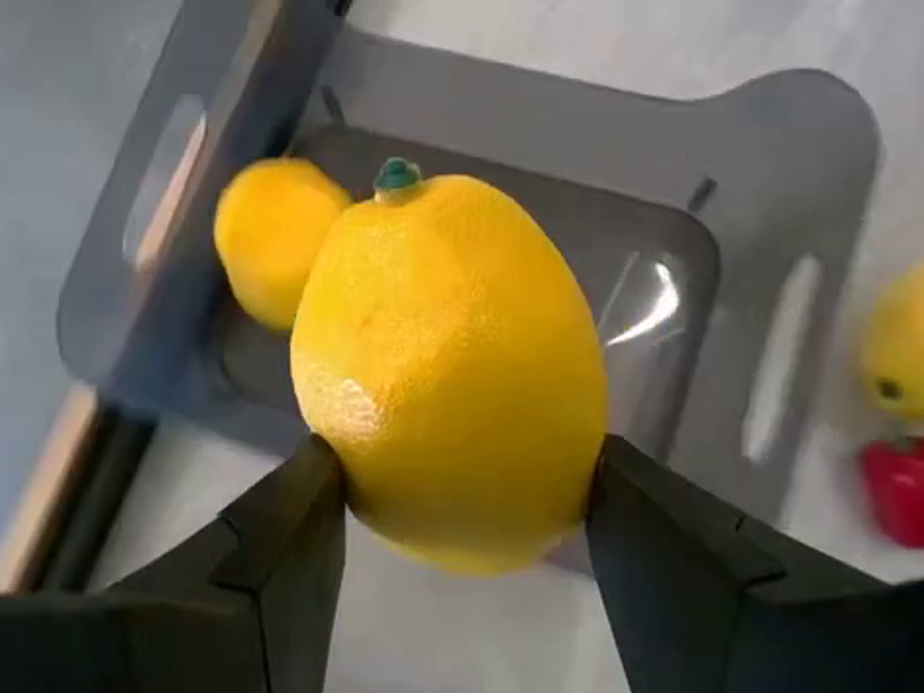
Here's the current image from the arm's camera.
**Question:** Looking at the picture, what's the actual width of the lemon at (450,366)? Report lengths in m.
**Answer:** about 0.048 metres

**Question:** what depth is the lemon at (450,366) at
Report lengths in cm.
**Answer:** about 8.4 centimetres

